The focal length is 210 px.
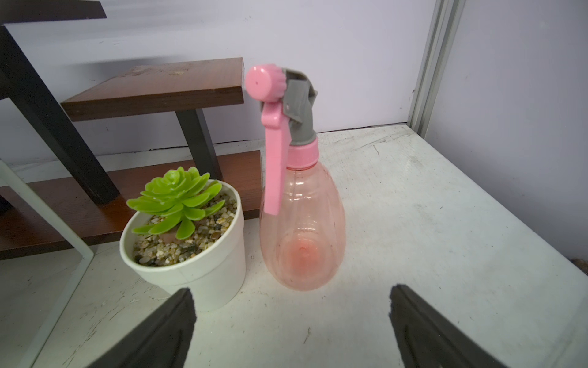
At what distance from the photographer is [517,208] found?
287 millimetres

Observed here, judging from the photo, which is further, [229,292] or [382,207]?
[382,207]

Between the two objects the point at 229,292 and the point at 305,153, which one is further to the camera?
the point at 229,292

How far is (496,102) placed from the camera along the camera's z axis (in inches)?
11.93

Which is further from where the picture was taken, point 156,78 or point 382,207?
point 382,207

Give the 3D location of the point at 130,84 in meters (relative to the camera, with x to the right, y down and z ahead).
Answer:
(-0.158, -0.087, 0.203)

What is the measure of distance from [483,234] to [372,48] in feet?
1.07

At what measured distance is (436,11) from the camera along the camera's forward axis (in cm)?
35.3

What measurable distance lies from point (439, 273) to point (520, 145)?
0.713 feet

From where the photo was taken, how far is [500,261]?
216 millimetres

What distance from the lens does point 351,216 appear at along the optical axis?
27.3 cm

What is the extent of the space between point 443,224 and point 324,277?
0.17 meters

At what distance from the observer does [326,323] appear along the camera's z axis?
18.2cm

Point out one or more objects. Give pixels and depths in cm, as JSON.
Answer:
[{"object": "potted succulent", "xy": [187, 235], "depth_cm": 14.4}, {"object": "pink spray bottle", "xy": [302, 223], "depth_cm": 16.3}]

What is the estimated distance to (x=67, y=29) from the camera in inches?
13.15

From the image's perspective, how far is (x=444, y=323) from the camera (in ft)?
0.22

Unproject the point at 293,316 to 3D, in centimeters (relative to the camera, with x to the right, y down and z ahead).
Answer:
(0.3, 11.7, 18.8)

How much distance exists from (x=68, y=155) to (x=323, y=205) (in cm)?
32.1
